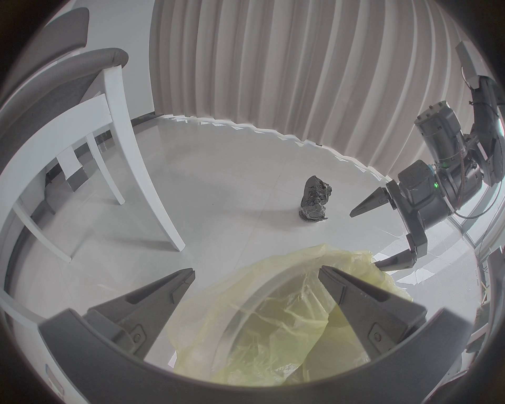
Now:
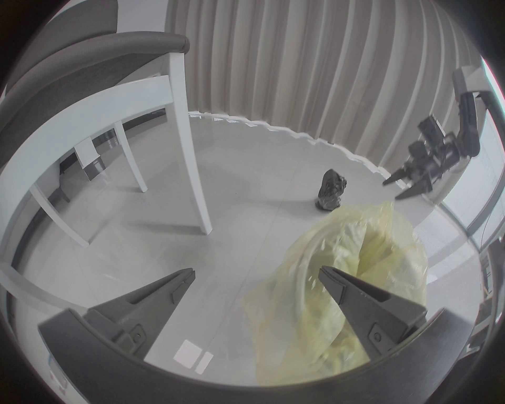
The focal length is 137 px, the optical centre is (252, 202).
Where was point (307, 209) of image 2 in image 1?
[290, 219]
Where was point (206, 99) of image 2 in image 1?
[191, 103]
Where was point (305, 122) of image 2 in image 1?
[291, 124]
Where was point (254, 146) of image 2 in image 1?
[237, 151]
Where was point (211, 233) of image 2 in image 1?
[184, 250]
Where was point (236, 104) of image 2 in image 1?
[221, 107]
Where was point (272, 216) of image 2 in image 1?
[250, 228]
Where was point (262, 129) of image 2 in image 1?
[248, 132]
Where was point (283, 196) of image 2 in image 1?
[264, 205]
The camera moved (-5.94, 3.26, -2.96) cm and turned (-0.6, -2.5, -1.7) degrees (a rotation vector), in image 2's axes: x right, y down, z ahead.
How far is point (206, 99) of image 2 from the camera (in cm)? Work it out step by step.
In image 1: (191, 103)
Lens distortion: too large to triangulate
Estimated depth ≈ 122.9 cm
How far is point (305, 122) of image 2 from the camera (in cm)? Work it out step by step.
In image 1: (291, 124)
Lens distortion: too large to triangulate
Estimated depth ≈ 103.8 cm
